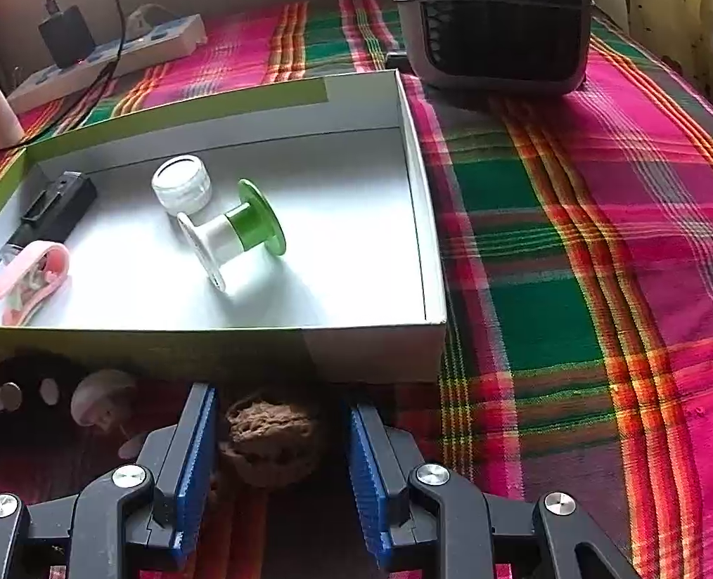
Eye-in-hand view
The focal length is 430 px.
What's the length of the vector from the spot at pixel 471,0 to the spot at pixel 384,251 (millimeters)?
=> 150 mm
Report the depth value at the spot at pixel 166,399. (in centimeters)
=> 13.8 cm
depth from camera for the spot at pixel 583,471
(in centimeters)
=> 11.2 cm
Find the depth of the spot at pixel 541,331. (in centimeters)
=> 14.3 cm
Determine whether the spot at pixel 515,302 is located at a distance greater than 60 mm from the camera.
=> yes
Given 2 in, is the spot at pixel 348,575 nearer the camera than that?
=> no
